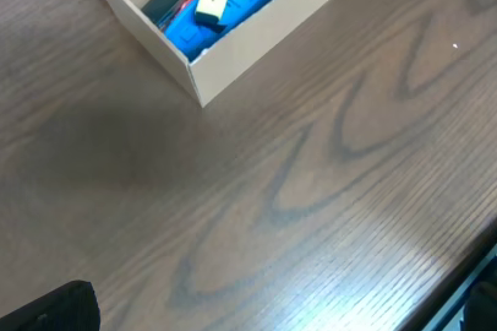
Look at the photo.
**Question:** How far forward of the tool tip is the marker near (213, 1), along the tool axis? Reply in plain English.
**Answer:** About 14 inches along the axis.

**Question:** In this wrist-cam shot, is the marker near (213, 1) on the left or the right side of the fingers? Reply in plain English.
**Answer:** Looks like left.

